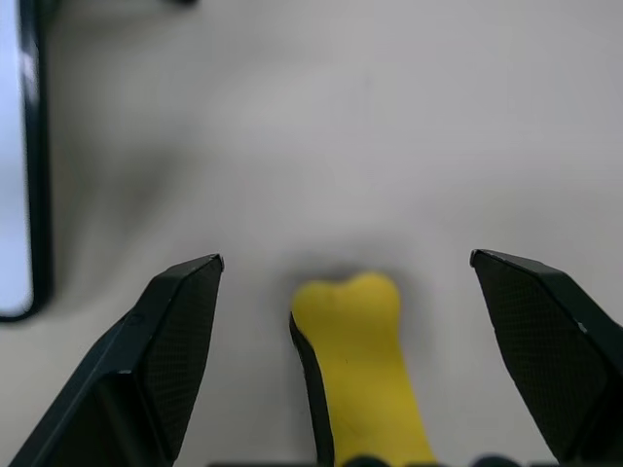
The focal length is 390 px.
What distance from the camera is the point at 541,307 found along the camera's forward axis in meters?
0.07

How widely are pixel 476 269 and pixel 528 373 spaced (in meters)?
0.03

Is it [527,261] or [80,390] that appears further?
[527,261]

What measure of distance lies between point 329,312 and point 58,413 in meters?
0.08

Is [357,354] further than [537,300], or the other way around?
[357,354]

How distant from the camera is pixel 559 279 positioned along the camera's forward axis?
2.96 inches

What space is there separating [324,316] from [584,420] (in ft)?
0.23

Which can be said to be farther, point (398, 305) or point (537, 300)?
point (398, 305)

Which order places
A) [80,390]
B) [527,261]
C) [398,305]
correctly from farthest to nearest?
[398,305] → [527,261] → [80,390]

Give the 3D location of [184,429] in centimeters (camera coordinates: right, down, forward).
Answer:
(-2.4, 3.8, 7.4)

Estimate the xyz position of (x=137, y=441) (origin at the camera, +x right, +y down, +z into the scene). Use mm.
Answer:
(-28, 34, 63)

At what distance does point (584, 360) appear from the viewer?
0.06 metres

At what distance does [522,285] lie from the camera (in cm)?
8.0

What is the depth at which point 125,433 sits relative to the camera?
2.41 inches

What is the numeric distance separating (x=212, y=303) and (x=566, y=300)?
0.249ft

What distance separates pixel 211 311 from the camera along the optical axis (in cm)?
9.5

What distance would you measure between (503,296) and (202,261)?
0.238 ft

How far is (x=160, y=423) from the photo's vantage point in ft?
0.21

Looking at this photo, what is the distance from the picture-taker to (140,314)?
0.07 metres

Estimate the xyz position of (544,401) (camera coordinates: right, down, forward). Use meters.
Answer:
(0.046, 0.032, 0.073)

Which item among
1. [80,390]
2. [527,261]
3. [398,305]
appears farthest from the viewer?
[398,305]

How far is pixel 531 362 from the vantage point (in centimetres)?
7.7

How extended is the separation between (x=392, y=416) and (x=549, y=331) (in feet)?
0.20
